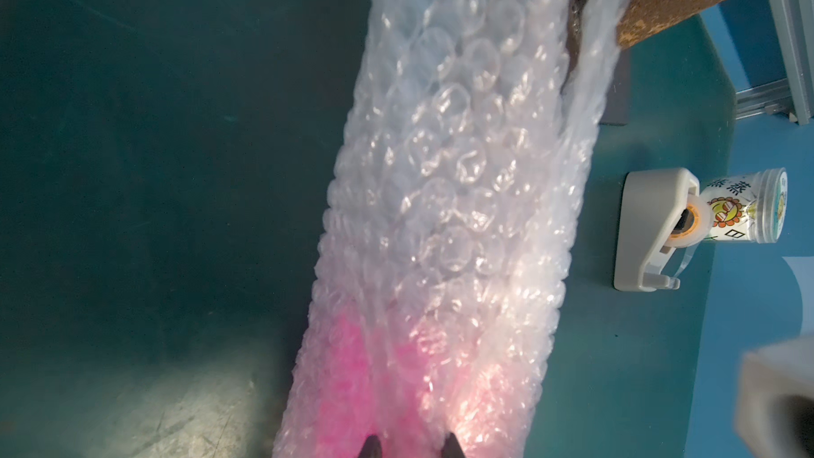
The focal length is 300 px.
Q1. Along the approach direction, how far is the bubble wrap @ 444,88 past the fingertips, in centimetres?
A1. Roughly 1.6 centimetres ahead of the tips.

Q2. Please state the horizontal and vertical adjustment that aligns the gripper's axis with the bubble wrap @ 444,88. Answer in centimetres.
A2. Move 0.7 centimetres right and 8.8 centimetres up.

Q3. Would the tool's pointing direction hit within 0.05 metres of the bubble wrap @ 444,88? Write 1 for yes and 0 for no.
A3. 0

